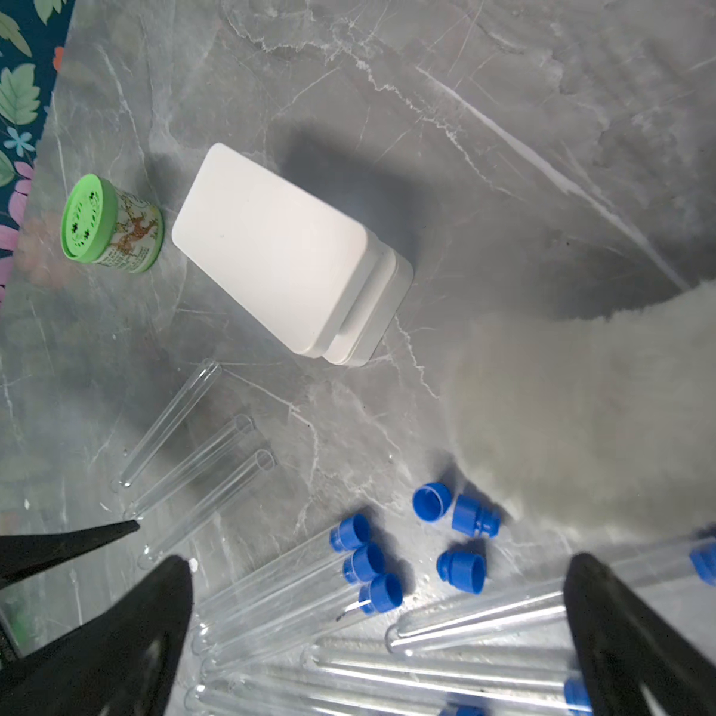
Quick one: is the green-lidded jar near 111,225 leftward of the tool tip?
Yes.
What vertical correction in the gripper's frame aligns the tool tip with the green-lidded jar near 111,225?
Up 0.028 meters.
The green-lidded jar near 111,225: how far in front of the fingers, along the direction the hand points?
0.261 meters.
